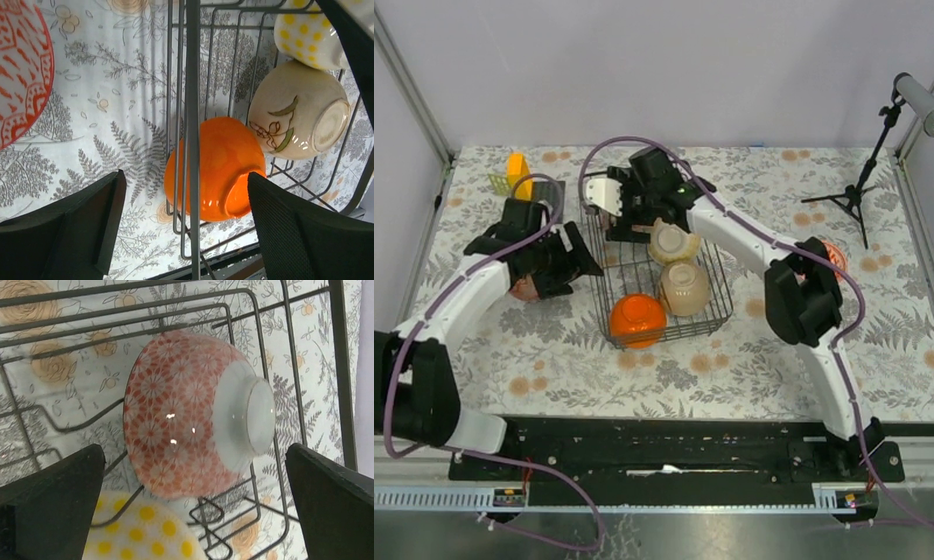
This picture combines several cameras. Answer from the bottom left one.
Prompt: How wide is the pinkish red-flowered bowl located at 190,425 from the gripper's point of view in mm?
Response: approx. 92 mm

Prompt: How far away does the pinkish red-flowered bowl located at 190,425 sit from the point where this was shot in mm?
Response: approx. 169 mm

